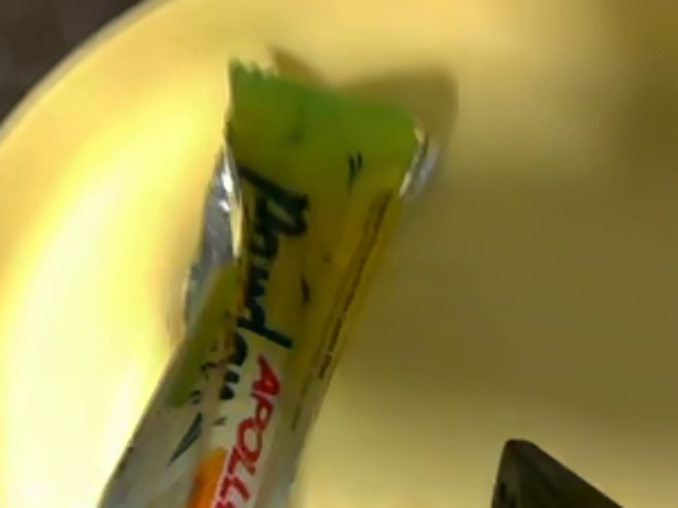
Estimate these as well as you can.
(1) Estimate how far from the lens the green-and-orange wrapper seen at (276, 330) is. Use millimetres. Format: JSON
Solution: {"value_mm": 118}
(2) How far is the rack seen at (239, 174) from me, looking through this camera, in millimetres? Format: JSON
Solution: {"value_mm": null}
